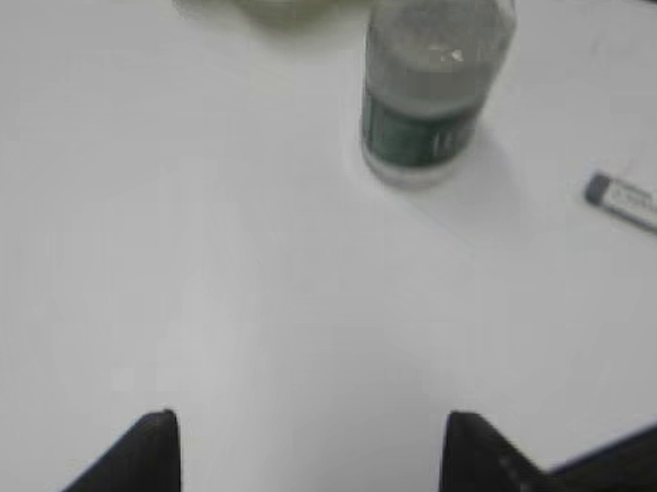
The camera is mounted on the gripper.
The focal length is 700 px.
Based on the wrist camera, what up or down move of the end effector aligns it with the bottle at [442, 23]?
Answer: Up: 6.6 cm.
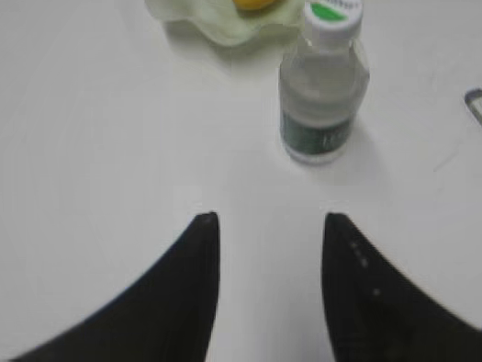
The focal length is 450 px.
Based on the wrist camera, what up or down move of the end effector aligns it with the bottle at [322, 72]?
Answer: Up: 0.8 cm.
